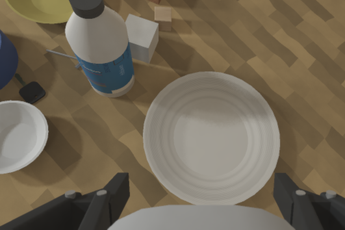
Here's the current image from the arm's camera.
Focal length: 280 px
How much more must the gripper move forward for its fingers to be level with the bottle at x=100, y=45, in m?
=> 0.153
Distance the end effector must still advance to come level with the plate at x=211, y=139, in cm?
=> 24.3
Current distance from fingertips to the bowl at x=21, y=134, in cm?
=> 32.1
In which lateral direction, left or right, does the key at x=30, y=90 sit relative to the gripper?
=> left
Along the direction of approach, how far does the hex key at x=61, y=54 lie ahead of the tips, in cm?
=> 27.9
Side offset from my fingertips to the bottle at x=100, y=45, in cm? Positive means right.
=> -10.7
